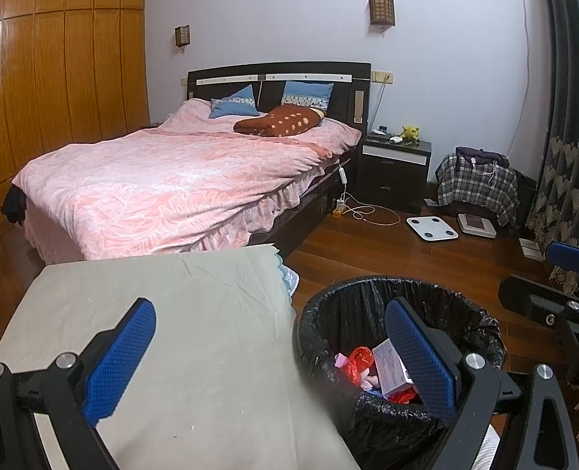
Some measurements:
**Question:** Is the plaid bag seen at (x=478, y=188) nearer the camera than the white box seen at (x=394, y=366) is? (yes/no)
**Answer:** no

**Question:** is the black bag seen at (x=485, y=324) nearer to camera compared to the spot at pixel (x=425, y=216)
(yes/no)
**Answer:** yes

**Question:** What's the extra depth of the dark nightstand seen at (x=394, y=169) beyond the cloth-covered table seen at (x=194, y=338) in cm? Digits only.
**Answer:** 144

**Question:** quick check: the spot at pixel (x=93, y=176) or the white scale seen at (x=431, y=228) closer to cam?
**Answer:** spot at pixel (x=93, y=176)

**Question:** Find the depth of the pink cover seen at (x=185, y=178). Measure in cm. Digits only.
**Answer:** 98

**Question:** For the spot at pixel (x=154, y=231) and the spot at pixel (x=96, y=135), which is farther from the camera?
**Answer:** spot at pixel (x=96, y=135)

